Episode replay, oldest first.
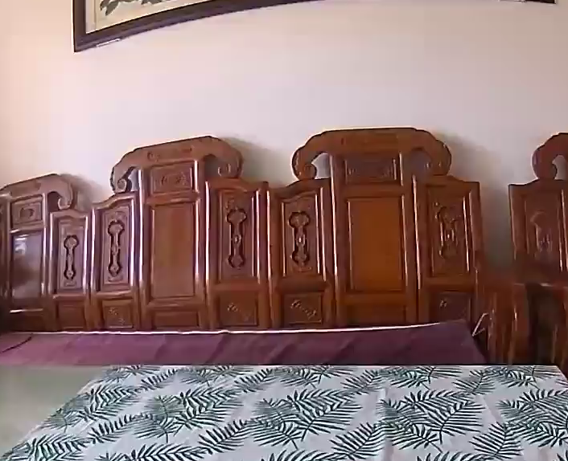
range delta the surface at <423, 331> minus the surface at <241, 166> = -0.32 m.
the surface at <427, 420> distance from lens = 0.71 m.
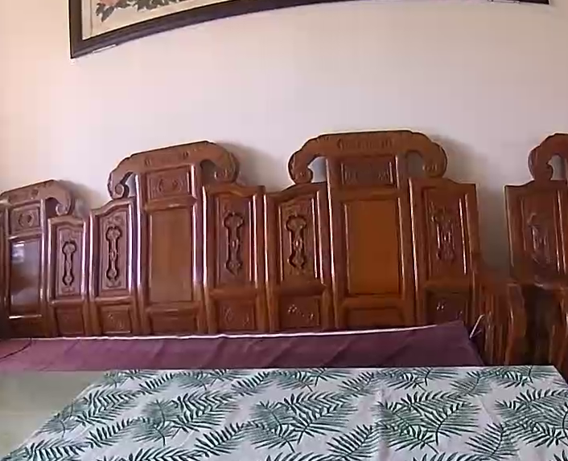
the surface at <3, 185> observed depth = 2.01 m.
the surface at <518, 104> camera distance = 1.54 m.
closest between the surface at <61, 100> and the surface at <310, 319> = The surface at <310, 319>.
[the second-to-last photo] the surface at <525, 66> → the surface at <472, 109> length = 0.26 m.
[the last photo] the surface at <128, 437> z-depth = 0.73 m.
